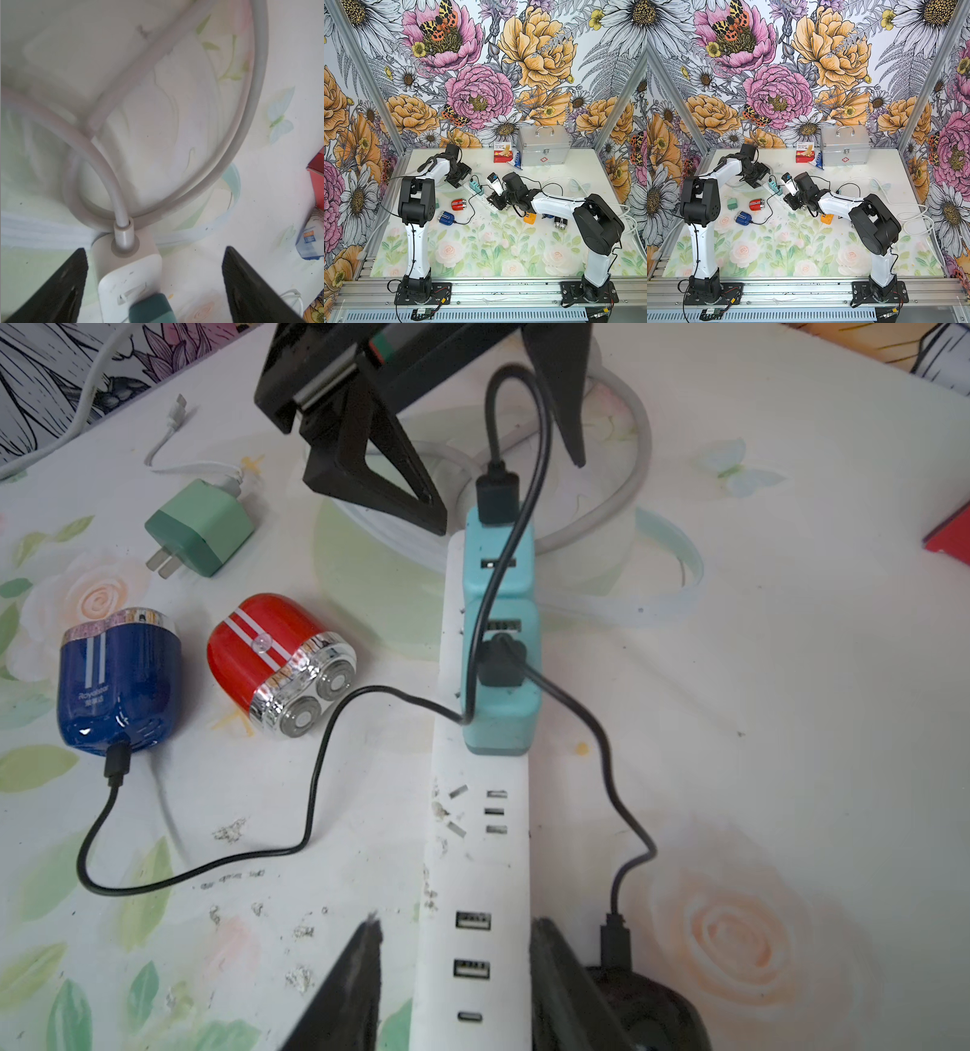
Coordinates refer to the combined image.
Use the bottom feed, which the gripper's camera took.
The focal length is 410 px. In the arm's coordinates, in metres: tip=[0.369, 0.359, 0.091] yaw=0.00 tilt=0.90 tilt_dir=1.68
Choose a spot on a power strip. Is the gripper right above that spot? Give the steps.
Power strip: at (480, 858)
Where the gripper would land: (478, 926)
Gap right in the picture ≈ 0.002 m
Gap up in the picture ≈ 0.021 m
Picture right, in the arm's axes = (cos(yaw), sin(yaw)) = (cos(0.00), sin(0.00)) = (1.000, 0.000)
Picture up, in the arm's axes = (-sin(yaw), cos(yaw)) = (0.000, 1.000)
Move = gap right · picture right + gap up · picture up = 0.002 · (1.000, 0.000) + 0.021 · (0.000, 1.000) = (0.002, 0.021) m
Goal = tip + move = (0.369, 0.359) + (0.002, 0.021) = (0.371, 0.380) m
Length of the move = √(0.002² + 0.021²) = 0.021 m
Lined up (within 0.02 m)? 0.021 ≥ 0.02, so no
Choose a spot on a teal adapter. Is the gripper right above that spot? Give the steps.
Teal adapter: at (520, 580)
Where the gripper would land: (478, 926)
Gap right in the picture ≈ 0.021 m
Gap up in the picture ≈ 0.101 m
Picture right, in the arm's axes = (cos(yaw), sin(yaw)) = (cos(0.00), sin(0.00)) = (1.000, 0.000)
Picture up, in the arm's axes = (-sin(yaw), cos(yaw)) = (0.000, 1.000)
Move = gap right · picture right + gap up · picture up = 0.021 · (1.000, 0.000) + 0.101 · (0.000, 1.000) = (0.021, 0.101) m
Goal = tip + move = (0.369, 0.359) + (0.021, 0.101) = (0.390, 0.460) m
Length of the move = √(0.021² + 0.101²) = 0.103 m
Lined up (within 0.02 m)? 0.103 ≥ 0.02, so no
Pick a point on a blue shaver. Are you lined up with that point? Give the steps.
Blue shaver: at (120, 683)
Where the gripper would land: (478, 926)
Gap right in the picture ≈ -0.172 m
Gap up in the picture ≈ 0.096 m
Picture right, in the arm's axes = (cos(yaw), sin(yaw)) = (cos(0.00), sin(0.00)) = (1.000, 0.000)
Picture up, in the arm's axes = (-sin(yaw), cos(yaw)) = (0.000, 1.000)
Move = gap right · picture right + gap up · picture up = -0.172 · (1.000, 0.000) + 0.096 · (0.000, 1.000) = (-0.172, 0.096) m
Goal = tip + move = (0.369, 0.359) + (-0.172, 0.096) = (0.197, 0.455) m
Length of the move = √((-0.172)² + 0.096²) = 0.197 m
Lined up (within 0.02 m)? 0.197 ≥ 0.02, so no
